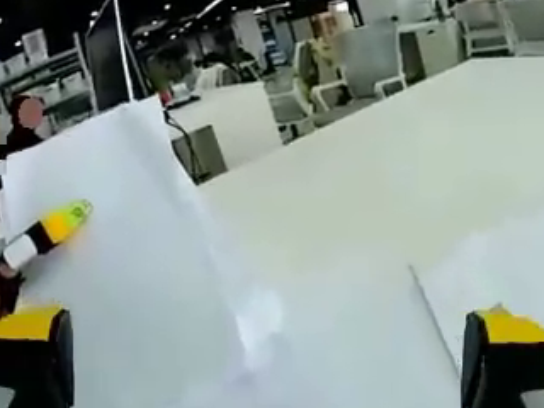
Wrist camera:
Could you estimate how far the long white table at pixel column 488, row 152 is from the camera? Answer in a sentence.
Relative to the camera, the long white table at pixel column 488, row 152 sits at a depth of 364 millimeters.
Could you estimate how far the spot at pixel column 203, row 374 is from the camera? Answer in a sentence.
Relative to the camera, the spot at pixel column 203, row 374 sits at a depth of 217 millimeters.
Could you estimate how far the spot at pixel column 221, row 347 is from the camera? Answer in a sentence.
Relative to the camera, the spot at pixel column 221, row 347 sits at a depth of 228 millimeters.
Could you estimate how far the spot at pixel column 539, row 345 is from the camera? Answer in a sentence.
Relative to the camera, the spot at pixel column 539, row 345 sits at a depth of 76 millimeters.
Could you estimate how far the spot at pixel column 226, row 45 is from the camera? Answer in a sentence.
Relative to the camera, the spot at pixel column 226, row 45 sits at a depth of 4832 millimeters.
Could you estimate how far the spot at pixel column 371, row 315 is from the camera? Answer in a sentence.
Relative to the camera, the spot at pixel column 371, row 315 sits at a depth of 227 millimeters.
